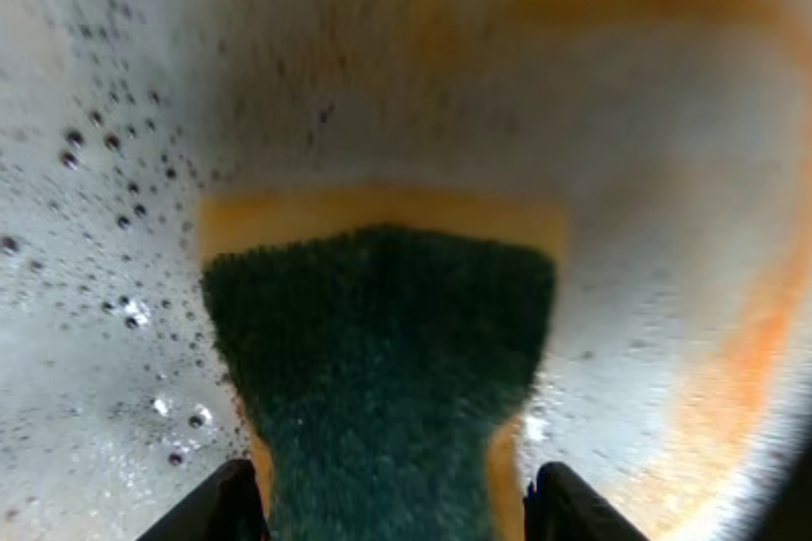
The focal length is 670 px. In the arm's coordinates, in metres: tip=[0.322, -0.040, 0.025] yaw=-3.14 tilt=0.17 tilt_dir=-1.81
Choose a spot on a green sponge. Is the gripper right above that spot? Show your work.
Green sponge: at (380, 384)
Where the gripper would land: (384, 427)
Gap right in the picture ≈ -0.001 m
Gap up in the picture ≈ 0.008 m
Picture right, in the arm's axes = (cos(yaw), sin(yaw)) = (cos(-3.14), sin(-3.14)) = (-1.000, -0.002)
Picture up, in the arm's axes = (-sin(yaw), cos(yaw)) = (0.002, -1.000)
Move = gap right × picture right + gap up × picture up = -0.001 × (-1.000, -0.002) + 0.008 × (0.002, -1.000) = (0.001, -0.008) m
New position = tip + move = (0.322, -0.040) + (0.001, -0.008) = (0.323, -0.048) m
Distance to move = √(0.001² + (-0.008)²) = 0.008 m
Lined up (within 0.02 m)? 0.008 < 0.02, so yes
